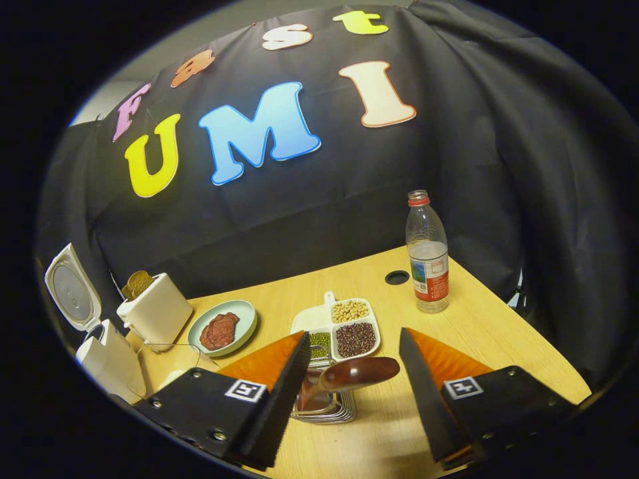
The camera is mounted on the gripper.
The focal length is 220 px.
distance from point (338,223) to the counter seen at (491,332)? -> 46.2cm.
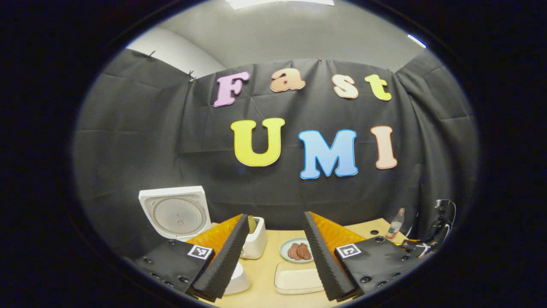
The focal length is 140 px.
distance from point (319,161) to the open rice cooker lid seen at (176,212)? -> 78.5cm.
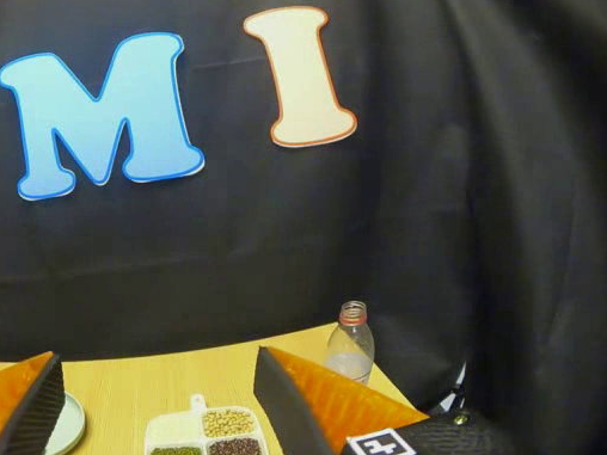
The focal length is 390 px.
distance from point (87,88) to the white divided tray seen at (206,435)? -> 62.5cm.
